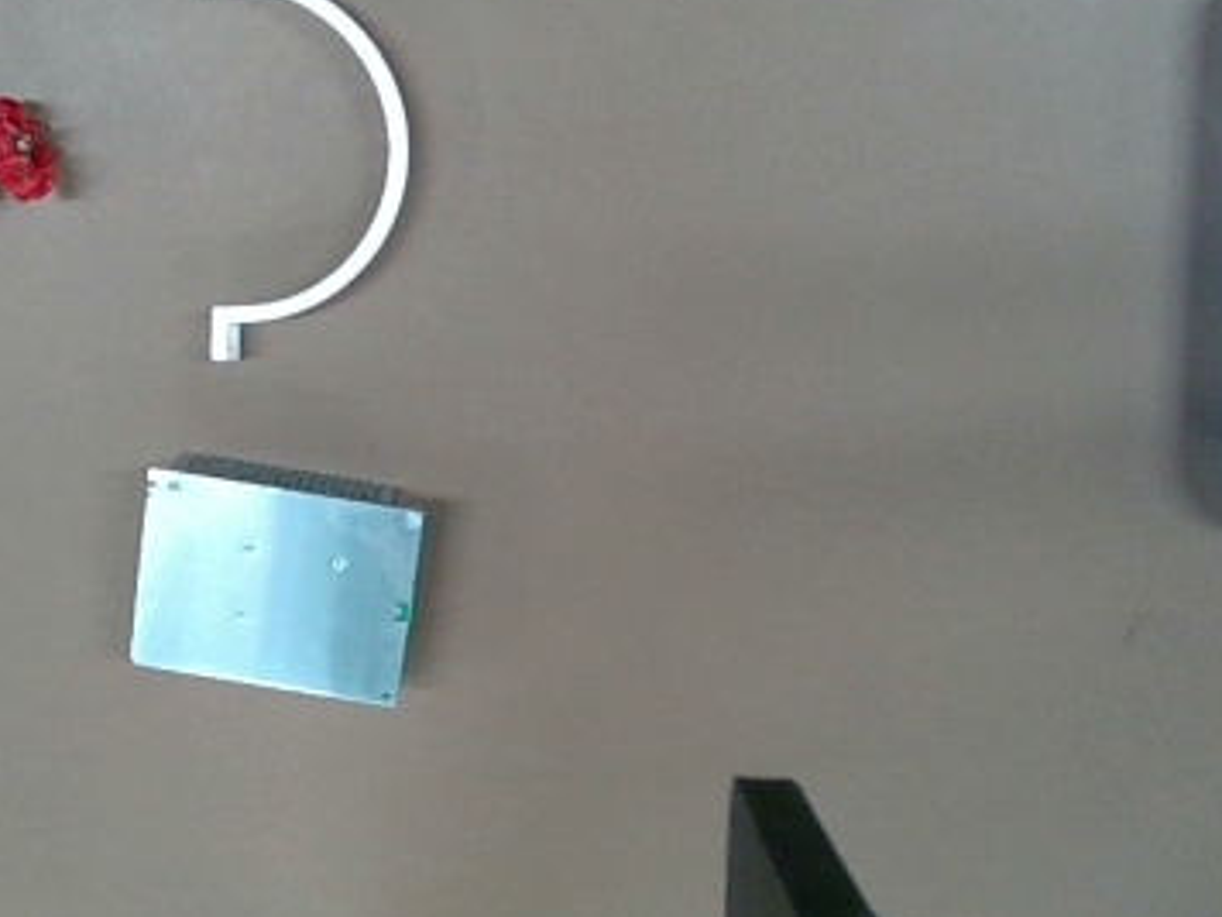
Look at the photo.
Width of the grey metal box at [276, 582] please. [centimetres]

12.9

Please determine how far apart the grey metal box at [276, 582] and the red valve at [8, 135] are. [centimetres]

23.7

